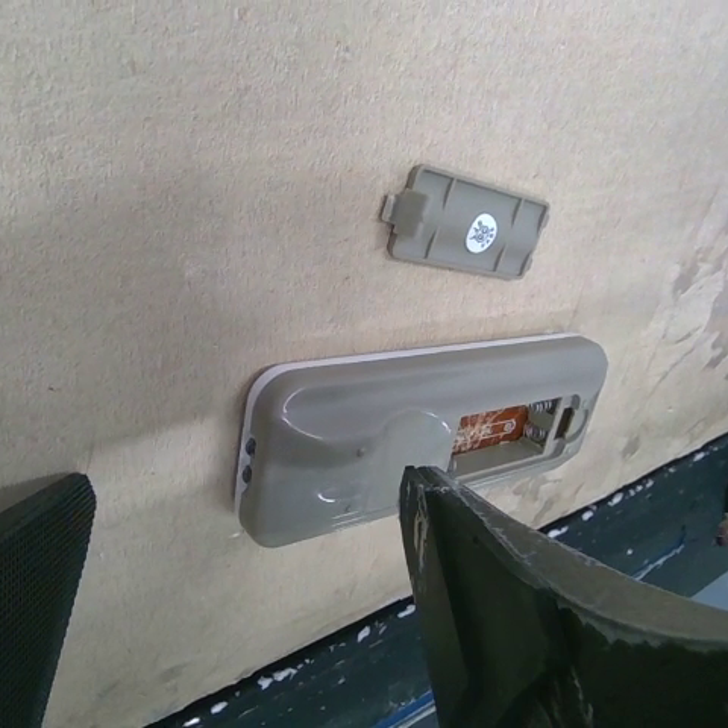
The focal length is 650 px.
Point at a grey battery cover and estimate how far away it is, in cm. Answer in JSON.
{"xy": [469, 226], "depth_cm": 17.8}
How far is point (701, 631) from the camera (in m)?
0.063
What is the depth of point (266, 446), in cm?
15.5
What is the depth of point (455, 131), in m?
0.165
